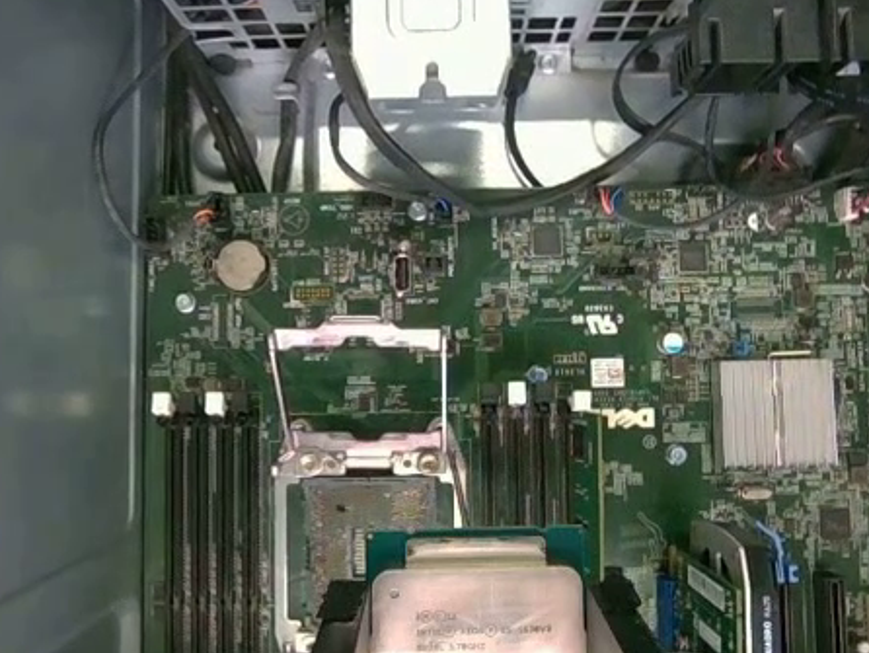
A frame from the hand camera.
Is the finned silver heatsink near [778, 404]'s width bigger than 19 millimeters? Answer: yes
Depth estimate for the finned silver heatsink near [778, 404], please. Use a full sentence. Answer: In this image, the depth of the finned silver heatsink near [778, 404] is roughly 295 millimeters.
